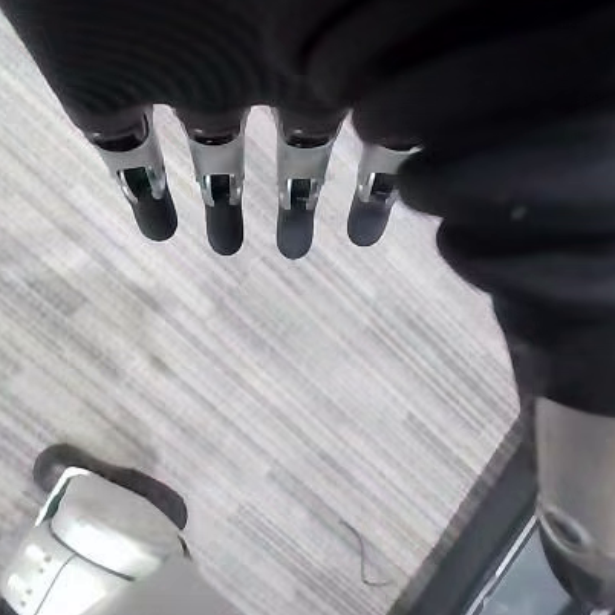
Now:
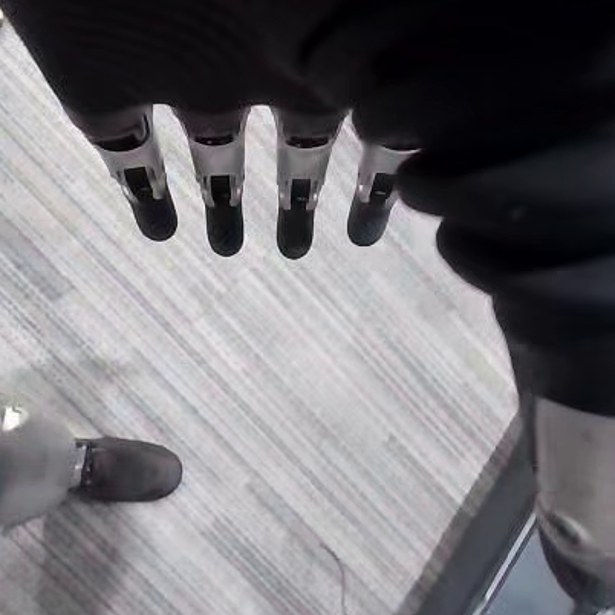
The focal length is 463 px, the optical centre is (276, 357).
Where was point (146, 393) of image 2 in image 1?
[166, 397]
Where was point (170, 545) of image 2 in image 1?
[201, 533]
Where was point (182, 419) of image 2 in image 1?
[203, 418]
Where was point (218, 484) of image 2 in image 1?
[240, 474]
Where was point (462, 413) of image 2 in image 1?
[483, 384]
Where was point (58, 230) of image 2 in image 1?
[63, 241]
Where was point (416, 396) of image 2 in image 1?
[435, 372]
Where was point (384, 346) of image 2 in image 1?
[401, 323]
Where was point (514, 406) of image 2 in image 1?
hidden
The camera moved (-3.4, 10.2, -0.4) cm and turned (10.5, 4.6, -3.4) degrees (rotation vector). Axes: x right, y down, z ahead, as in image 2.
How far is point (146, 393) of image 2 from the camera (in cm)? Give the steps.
In image 1: (166, 397)
Lens distortion: small
Without the rotation = (166, 397) rotated by (-10.5, -4.6, 3.4) degrees = (117, 479)
Parallax in y = 479 - 393 = 86 px
Pixels from centre = 479 - 357 = 122 px
Depth = (focal length · move down - pixels from centre · move ahead) / parallax = (463 · 10.2 - 122 · (-0.4)) / 86 = (4722.6 - (-48.8)) / 86 = 4771.4 / 86 = 55.5 cm
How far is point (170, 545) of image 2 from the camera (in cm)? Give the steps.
In image 1: (201, 533)
Lens distortion: small
Without the rotation = (201, 533) rotated by (-10.5, -4.6, 3.4) degrees = (139, 636)
Parallax in y = 636 - 545 = 91 px
Pixels from centre = 636 - 357 = 279 px
Depth = (focal length · move down - pixels from centre · move ahead) / parallax = (463 · 10.2 - 279 · (-0.4)) / 91 = (4722.6 - (-111.6)) / 91 = 4834.2 / 91 = 53.1 cm
